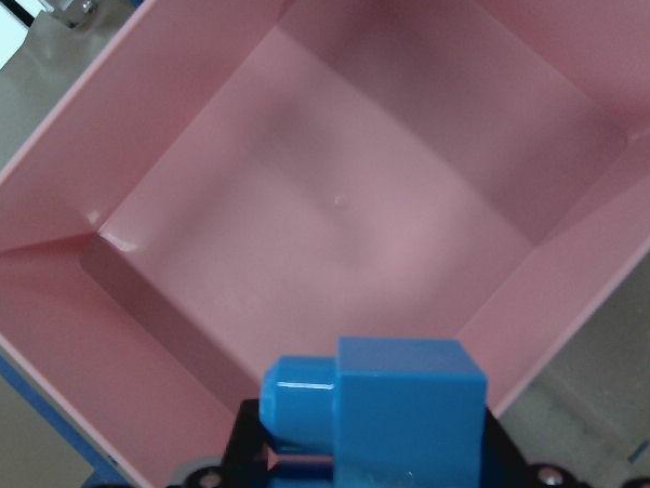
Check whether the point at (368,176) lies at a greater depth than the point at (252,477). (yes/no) yes
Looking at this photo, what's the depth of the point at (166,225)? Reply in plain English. Looking through the camera, the point at (166,225) is about 33.4 centimetres away.
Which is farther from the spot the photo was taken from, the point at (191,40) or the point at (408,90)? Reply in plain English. Out of the point at (191,40) and the point at (408,90), the one further from the camera is the point at (408,90).
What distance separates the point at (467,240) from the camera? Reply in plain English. The z-distance from the camera to the point at (467,240) is 31.8 centimetres.
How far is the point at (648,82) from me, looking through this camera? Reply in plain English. The photo places the point at (648,82) at a depth of 26.7 centimetres.
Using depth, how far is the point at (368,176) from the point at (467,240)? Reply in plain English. As the crow flies, the point at (368,176) to the point at (467,240) is 7.5 centimetres.
